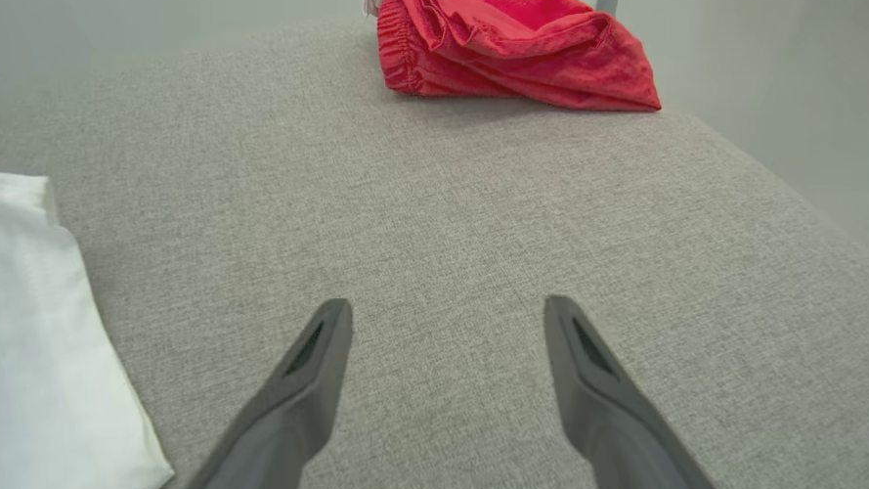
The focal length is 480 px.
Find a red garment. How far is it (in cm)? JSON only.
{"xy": [479, 38], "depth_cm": 22.5}
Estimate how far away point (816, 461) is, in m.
0.149
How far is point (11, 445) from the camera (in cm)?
13.6
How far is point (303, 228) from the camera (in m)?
0.207
